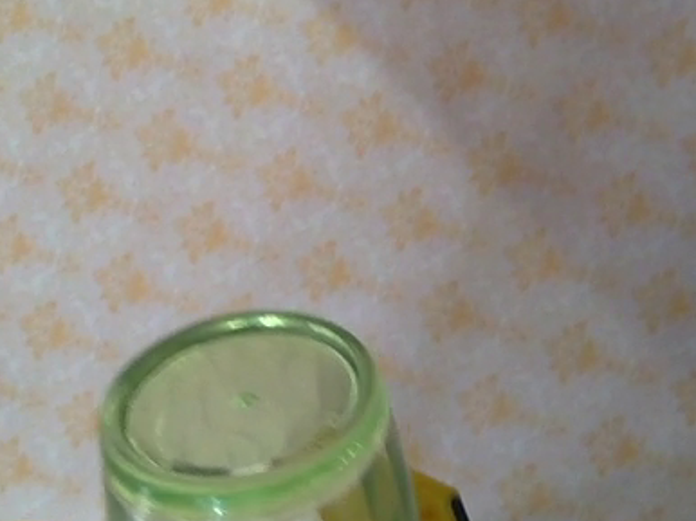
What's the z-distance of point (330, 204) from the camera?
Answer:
Looks like 66.9 cm.
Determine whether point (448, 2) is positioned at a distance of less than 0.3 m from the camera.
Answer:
No
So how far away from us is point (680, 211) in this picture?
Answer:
Its depth is about 61.6 cm.
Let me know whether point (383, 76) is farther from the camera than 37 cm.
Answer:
Yes
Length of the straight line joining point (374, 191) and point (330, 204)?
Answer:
Roughly 4.2 cm.
